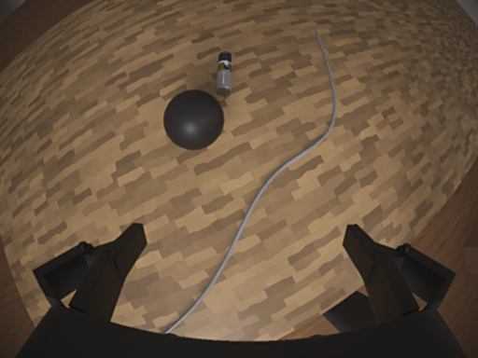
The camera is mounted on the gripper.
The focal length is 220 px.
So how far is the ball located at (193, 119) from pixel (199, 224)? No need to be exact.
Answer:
117 millimetres.
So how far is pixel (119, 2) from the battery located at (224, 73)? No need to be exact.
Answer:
329 millimetres.
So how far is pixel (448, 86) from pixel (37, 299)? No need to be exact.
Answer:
916 millimetres.
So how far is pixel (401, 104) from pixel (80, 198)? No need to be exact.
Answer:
513 millimetres.
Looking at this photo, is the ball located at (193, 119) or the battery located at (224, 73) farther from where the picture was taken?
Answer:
The battery.
